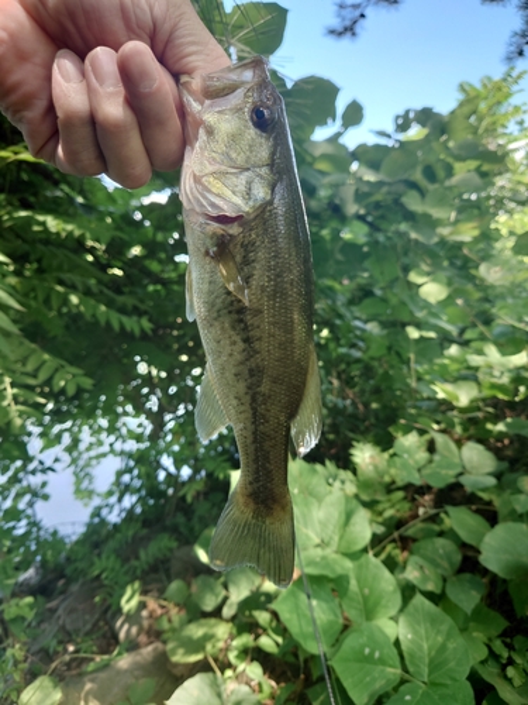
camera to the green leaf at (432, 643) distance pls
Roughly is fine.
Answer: 21 in
